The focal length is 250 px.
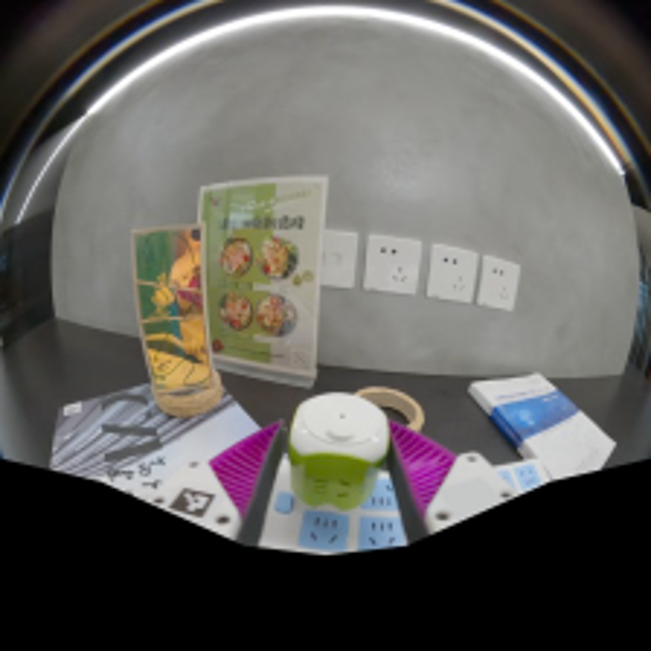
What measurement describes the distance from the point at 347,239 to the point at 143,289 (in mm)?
294

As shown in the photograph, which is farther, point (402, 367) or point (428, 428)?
point (402, 367)

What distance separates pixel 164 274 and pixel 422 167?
400mm

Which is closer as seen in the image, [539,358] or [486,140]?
[486,140]

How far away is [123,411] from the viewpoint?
0.246 m

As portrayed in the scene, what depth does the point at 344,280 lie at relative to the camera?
0.398m

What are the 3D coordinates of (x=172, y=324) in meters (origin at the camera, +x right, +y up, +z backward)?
(-0.171, 0.001, -0.248)

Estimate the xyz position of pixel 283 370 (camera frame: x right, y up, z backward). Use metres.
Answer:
(-0.068, -0.073, -0.401)

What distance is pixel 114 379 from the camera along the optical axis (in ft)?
1.039

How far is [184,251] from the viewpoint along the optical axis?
0.760ft

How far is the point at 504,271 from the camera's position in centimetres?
36.2

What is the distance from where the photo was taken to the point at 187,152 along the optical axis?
351 mm

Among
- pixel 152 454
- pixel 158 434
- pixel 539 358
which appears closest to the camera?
pixel 152 454

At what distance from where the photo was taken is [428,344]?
421 mm

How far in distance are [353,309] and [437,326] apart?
0.493ft

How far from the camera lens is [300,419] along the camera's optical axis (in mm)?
141

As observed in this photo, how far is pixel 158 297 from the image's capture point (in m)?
0.232

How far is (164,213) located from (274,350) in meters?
0.354

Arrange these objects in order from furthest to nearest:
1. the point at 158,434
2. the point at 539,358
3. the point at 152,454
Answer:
1. the point at 539,358
2. the point at 158,434
3. the point at 152,454

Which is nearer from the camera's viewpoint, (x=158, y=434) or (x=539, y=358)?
(x=158, y=434)

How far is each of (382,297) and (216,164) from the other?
1.251 ft

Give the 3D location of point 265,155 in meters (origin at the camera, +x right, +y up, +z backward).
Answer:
(-0.101, 0.284, -0.349)

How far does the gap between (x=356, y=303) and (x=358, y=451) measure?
30.6 cm
